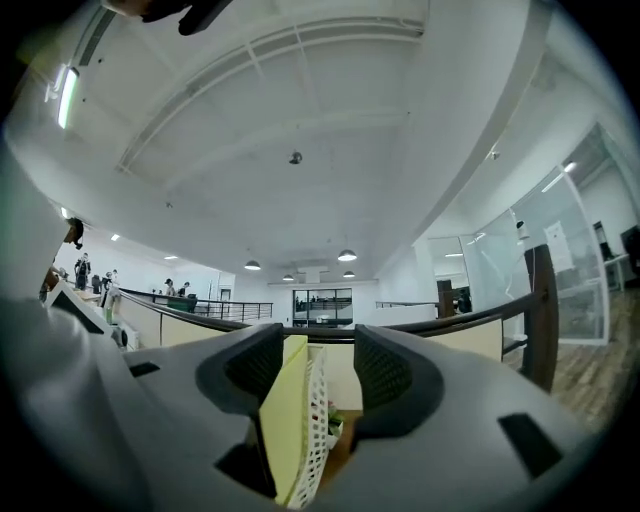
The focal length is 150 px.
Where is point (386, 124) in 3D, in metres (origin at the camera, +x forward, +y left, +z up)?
(1.774, -0.980, 1.953)

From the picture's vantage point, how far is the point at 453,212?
283.4cm

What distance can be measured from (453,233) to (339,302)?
492.6 cm

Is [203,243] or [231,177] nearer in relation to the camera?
[231,177]

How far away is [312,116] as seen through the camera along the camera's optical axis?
1731mm

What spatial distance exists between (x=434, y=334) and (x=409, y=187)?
7.913 feet

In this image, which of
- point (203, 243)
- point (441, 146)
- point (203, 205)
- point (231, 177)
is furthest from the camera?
point (203, 243)

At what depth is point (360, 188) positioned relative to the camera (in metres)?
3.160

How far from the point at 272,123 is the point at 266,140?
1.051 feet

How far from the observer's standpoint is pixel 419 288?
9.149ft

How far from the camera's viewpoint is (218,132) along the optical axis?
1765 mm

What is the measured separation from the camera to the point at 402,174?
90.38 inches

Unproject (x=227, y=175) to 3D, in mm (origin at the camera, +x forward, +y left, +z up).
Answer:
(2650, 1963, 1623)

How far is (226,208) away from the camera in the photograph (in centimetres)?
363.8

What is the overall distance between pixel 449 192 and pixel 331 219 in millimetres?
3190

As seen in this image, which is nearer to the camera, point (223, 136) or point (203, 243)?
point (223, 136)

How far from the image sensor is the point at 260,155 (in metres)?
2.313

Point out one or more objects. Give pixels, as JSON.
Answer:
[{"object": "folder", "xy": [285, 420]}]
